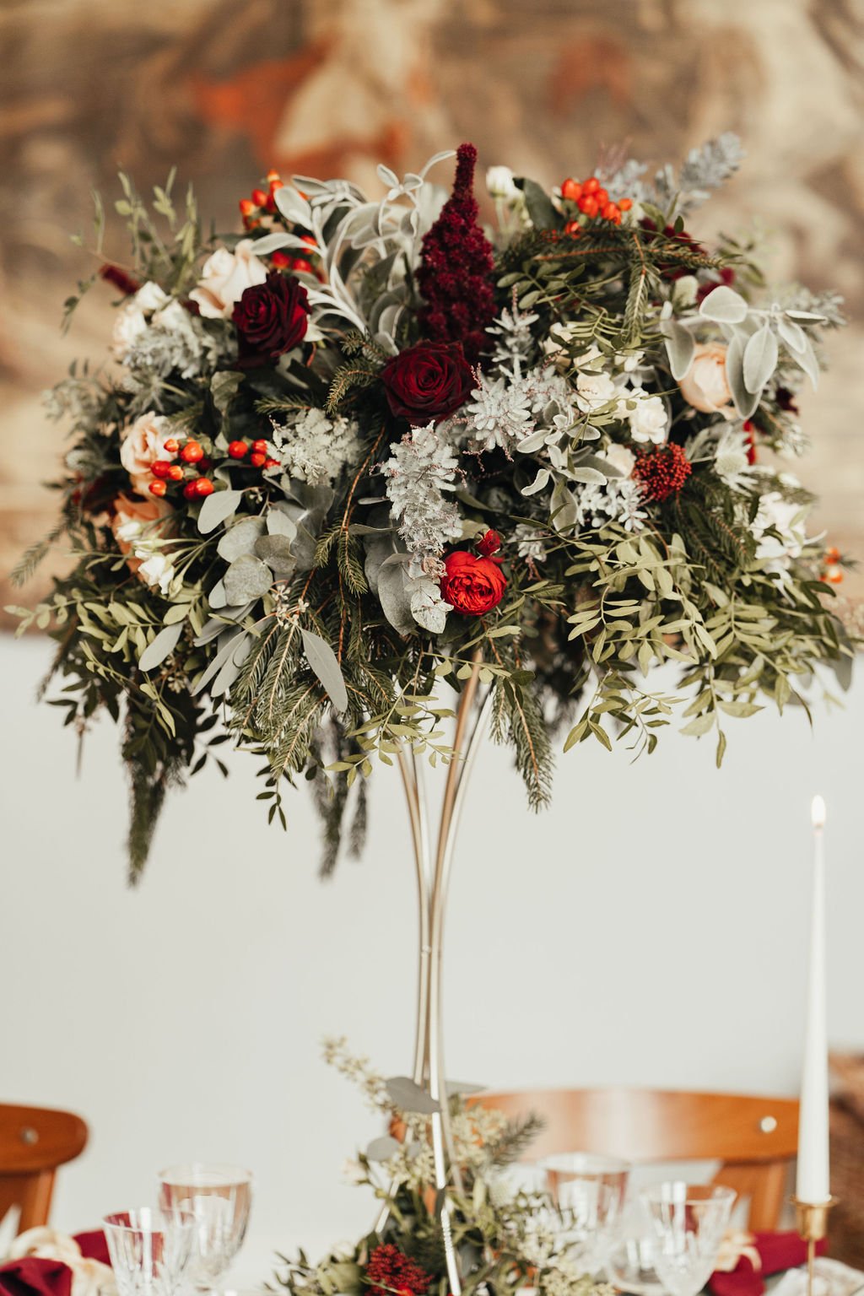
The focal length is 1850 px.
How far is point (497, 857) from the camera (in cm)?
284.5
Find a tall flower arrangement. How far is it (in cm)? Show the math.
Pixel: (438, 480)
Endpoints: (24, 564), (813, 382)
Apparent span = sqrt((813 - 24)^2 + (564 - 382)^2) = 810 px
Real span ≈ 63.0 cm
Depth = focal length * real span / apparent span = 1850 * 63.0 / 810 = 143.9 cm
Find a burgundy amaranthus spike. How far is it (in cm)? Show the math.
Pixel: (459, 268)
Endpoints: (461, 144), (467, 357)
Apparent span = sqrt((467 - 461)^2 + (357 - 144)^2) = 213 px
Real span ≈ 16.2 cm
Depth = focal length * real span / apparent span = 1850 * 16.2 / 213 = 140.7 cm
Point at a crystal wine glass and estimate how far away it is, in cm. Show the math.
Pixel: (585, 1203)
Endpoints: (583, 1152), (591, 1273)
Apparent span = sqrt((591 - 583)^2 + (1273 - 1152)^2) = 121 px
Real span ≈ 9.9 cm
Depth = focal length * real span / apparent span = 1850 * 9.9 / 121 = 151.4 cm
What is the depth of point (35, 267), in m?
2.936
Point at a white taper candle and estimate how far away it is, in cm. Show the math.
Pixel: (815, 1044)
Endpoints: (811, 1204), (819, 800)
Apparent span = sqrt((819 - 811)^2 + (1204 - 800)^2) = 404 px
Real span ≈ 29.4 cm
Depth = focal length * real span / apparent span = 1850 * 29.4 / 404 = 134.6 cm
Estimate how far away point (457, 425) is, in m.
1.397
